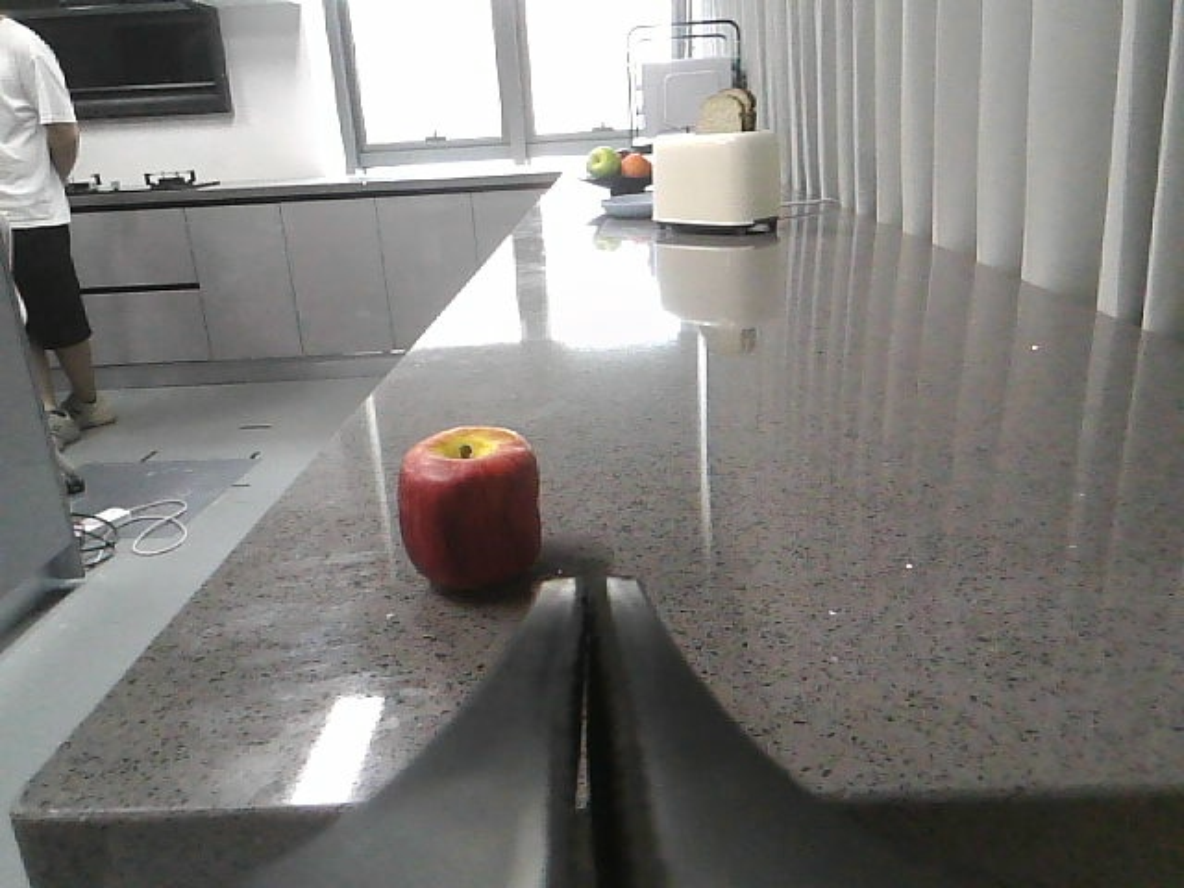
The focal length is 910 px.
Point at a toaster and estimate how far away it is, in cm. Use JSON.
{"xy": [716, 176], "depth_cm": 163.7}
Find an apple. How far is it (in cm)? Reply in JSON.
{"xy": [468, 507], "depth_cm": 40.4}
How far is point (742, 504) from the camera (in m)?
0.50
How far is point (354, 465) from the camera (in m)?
0.60
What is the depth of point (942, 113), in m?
1.33
